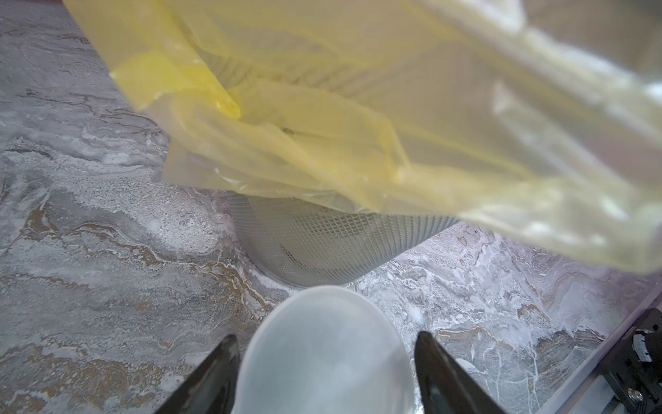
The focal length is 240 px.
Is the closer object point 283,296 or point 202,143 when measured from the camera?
point 202,143

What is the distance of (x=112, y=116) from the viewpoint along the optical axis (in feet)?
0.968

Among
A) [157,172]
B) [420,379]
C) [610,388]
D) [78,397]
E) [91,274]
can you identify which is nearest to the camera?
[420,379]

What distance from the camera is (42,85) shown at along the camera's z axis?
287 mm

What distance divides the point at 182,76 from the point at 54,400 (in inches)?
9.93

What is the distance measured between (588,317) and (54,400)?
608mm

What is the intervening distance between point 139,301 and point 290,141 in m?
0.240

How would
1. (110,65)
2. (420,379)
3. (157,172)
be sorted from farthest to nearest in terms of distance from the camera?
(157,172), (420,379), (110,65)

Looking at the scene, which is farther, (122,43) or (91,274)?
(91,274)

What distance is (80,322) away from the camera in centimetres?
19.8

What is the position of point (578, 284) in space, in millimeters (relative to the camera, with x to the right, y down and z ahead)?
(390, 115, 389)

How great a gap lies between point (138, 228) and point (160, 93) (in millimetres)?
239

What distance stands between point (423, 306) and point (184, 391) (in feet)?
0.921

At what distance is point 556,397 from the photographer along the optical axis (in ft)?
0.948

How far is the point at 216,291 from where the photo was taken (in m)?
0.237

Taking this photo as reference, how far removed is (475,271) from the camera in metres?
0.342

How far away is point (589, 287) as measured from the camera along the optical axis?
39.3cm

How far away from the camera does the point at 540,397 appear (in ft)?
0.927

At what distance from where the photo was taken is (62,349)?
0.187 meters

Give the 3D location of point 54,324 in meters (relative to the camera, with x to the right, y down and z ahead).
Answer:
(-0.222, 0.088, 0.192)

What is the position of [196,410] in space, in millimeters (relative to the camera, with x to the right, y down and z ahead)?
(-36, 50, 64)

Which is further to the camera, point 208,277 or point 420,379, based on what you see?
point 208,277

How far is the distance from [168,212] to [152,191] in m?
0.032
